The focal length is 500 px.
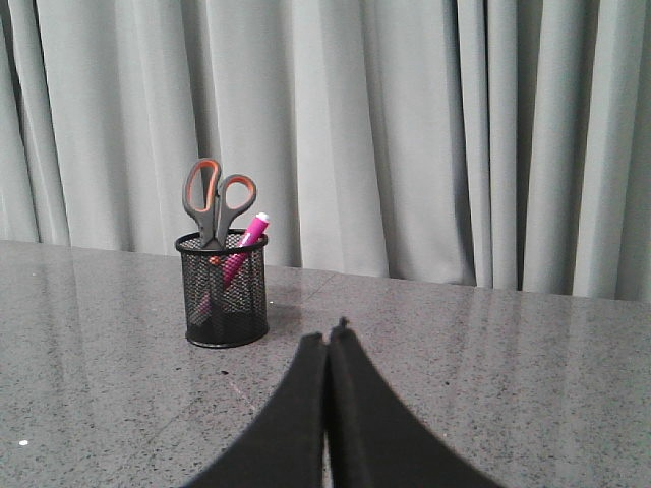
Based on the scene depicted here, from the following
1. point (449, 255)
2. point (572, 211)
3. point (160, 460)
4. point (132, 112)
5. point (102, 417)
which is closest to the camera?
point (160, 460)

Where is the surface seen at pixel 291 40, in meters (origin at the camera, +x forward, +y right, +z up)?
(0.673, -0.051, 0.260)

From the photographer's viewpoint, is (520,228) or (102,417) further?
(520,228)

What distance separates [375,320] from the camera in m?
0.537

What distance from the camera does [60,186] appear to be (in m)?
0.842

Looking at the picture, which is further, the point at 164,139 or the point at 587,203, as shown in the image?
the point at 164,139

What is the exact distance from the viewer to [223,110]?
70.1 centimetres

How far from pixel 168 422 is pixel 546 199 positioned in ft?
1.650

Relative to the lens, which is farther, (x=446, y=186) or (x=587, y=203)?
(x=446, y=186)

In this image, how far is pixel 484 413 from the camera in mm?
364

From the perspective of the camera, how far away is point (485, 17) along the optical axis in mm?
603

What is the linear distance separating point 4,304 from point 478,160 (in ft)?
1.960

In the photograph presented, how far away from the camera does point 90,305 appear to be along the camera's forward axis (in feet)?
1.920

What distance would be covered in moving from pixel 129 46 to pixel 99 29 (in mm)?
50

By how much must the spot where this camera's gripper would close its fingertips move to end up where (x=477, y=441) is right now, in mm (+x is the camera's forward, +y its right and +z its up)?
(215, 97, -106)

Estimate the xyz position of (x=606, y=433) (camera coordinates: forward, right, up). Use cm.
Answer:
(33.9, 18.7, -13.5)

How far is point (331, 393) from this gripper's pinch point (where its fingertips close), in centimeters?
2.8

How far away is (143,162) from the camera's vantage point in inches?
32.23

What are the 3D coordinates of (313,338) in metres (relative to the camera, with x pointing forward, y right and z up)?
(0.108, -0.003, -0.023)

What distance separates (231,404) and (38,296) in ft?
1.228

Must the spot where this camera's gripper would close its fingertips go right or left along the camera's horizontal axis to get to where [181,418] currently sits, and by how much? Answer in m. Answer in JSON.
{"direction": "left", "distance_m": 0.107}

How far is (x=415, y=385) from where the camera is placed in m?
0.402

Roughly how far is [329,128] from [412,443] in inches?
24.19

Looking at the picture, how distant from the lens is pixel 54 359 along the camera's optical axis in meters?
0.453

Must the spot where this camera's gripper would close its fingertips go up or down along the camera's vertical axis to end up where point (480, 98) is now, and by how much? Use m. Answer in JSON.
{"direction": "up", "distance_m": 0.198}

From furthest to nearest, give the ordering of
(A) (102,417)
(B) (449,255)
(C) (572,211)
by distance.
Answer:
1. (B) (449,255)
2. (C) (572,211)
3. (A) (102,417)

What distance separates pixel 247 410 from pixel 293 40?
0.485 m
